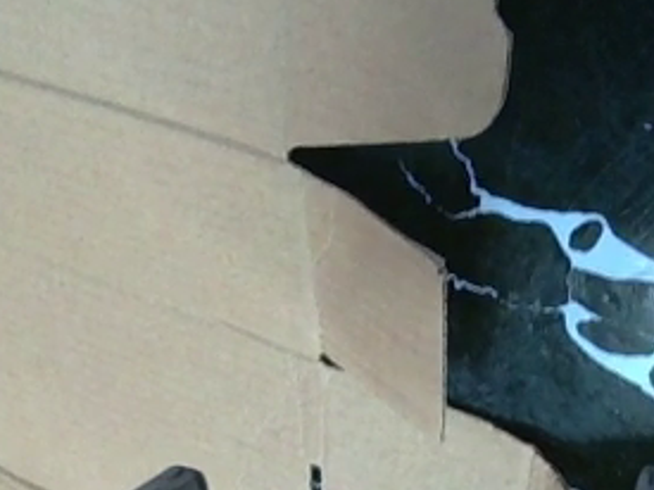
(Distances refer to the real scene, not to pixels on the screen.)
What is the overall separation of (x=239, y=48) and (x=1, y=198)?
9.3 centimetres

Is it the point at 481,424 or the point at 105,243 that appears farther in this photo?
the point at 105,243

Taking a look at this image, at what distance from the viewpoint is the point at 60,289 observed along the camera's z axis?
24.8cm

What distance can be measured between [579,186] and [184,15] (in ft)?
0.274

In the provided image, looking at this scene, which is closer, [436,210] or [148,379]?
[436,210]

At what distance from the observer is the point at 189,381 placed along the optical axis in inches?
9.20

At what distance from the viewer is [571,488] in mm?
180

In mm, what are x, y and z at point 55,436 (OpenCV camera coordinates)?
(-79, 57, 279)

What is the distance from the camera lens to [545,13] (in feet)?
0.486

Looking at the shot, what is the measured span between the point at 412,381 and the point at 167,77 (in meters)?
0.078

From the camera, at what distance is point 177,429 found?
24.5 cm

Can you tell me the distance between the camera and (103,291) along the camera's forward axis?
9.39 inches

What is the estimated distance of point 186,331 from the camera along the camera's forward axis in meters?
0.227

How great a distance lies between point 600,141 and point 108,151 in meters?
0.112

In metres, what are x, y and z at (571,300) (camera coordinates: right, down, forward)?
(0.044, 0.010, 0.164)

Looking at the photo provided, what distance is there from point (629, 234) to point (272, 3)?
0.075 metres

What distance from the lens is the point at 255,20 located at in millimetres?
179

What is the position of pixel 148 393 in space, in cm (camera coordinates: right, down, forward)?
(-4.6, 3.9, 24.5)

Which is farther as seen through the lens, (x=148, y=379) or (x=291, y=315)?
(x=148, y=379)

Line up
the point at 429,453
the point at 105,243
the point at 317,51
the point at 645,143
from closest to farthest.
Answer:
1. the point at 645,143
2. the point at 317,51
3. the point at 429,453
4. the point at 105,243

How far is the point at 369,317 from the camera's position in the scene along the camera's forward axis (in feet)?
0.607

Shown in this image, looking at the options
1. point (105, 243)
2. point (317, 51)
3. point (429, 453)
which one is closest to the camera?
point (317, 51)

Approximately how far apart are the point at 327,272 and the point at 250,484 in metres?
0.076
